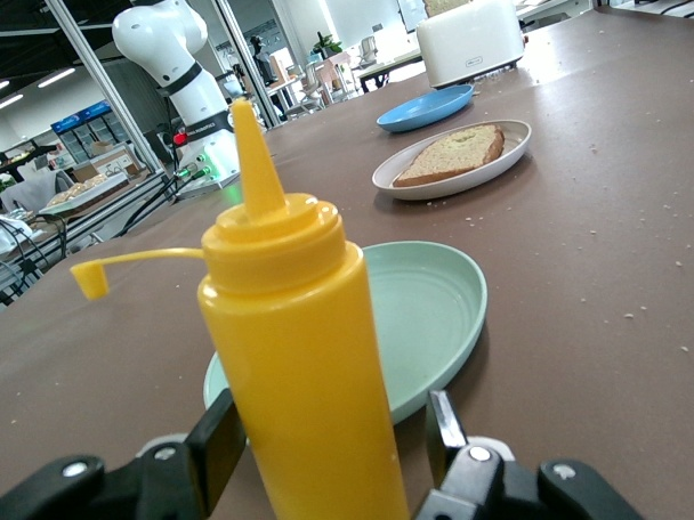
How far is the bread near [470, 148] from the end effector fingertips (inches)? The bread near [470, 148] is 17.0 inches away.
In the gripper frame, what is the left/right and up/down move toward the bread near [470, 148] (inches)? Shift 5.4 inches right and 5.4 inches up.
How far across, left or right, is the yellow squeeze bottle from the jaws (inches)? About 0.4 inches left, I think.
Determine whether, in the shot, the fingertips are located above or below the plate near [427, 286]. In the shot, the fingertips are below the plate near [427, 286].
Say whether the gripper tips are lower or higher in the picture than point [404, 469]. In the picture, the gripper tips appear higher than point [404, 469].
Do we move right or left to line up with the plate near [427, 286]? The answer is right.
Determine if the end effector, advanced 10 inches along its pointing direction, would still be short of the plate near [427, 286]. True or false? false
